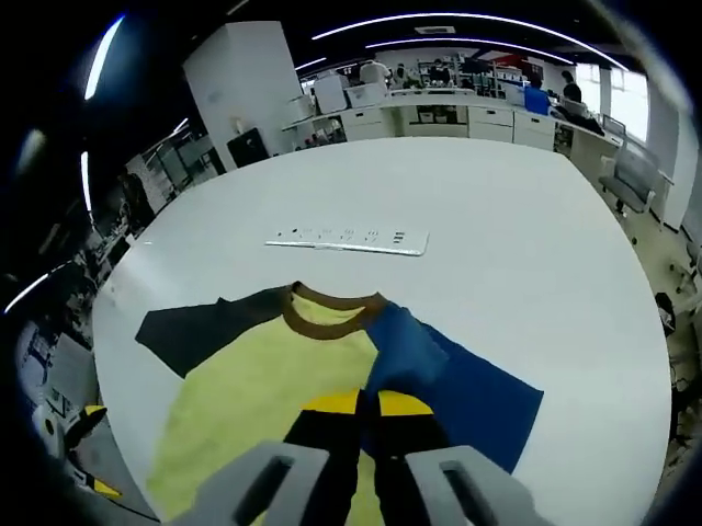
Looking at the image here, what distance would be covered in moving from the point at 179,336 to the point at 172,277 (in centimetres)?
24.4

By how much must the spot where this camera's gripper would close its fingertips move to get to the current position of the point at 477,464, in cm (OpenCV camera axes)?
(2.2, -0.1, -8.1)

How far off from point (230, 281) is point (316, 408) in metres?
0.36

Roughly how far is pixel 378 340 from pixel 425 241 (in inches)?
6.40

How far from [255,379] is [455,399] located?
0.700 ft

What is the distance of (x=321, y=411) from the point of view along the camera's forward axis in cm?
8.2

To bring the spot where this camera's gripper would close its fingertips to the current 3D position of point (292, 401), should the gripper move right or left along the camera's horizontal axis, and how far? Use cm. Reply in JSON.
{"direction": "left", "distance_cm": 8.4}

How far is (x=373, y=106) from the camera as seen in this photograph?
1.62 metres

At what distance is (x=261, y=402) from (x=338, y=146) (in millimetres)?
837

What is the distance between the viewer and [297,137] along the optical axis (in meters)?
2.26

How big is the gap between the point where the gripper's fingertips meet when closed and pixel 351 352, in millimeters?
110

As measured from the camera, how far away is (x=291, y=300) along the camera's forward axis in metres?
0.29

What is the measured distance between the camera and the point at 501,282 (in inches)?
9.64

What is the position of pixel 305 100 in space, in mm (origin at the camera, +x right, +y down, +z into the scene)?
(-616, -1910, 1821)

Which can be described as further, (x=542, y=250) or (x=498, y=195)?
(x=498, y=195)

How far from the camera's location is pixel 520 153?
47.4 centimetres

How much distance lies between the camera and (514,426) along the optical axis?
136 mm

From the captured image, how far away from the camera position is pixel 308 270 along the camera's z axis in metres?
0.34

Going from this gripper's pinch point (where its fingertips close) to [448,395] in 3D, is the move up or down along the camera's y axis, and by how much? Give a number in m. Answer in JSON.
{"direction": "down", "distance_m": 0.044}

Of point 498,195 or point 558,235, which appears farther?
point 498,195

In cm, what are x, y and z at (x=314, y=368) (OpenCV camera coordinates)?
(-5.2, 9.1, 22.7)

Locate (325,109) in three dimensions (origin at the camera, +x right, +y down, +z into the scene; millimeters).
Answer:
(-384, -1708, 1796)

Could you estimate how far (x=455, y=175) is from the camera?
429 millimetres

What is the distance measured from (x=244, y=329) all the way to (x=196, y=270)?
0.28m

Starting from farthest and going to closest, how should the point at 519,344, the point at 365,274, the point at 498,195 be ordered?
1. the point at 498,195
2. the point at 365,274
3. the point at 519,344

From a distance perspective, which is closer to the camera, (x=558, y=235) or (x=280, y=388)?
(x=280, y=388)

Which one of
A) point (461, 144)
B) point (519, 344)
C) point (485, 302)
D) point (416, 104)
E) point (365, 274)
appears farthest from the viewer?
point (416, 104)
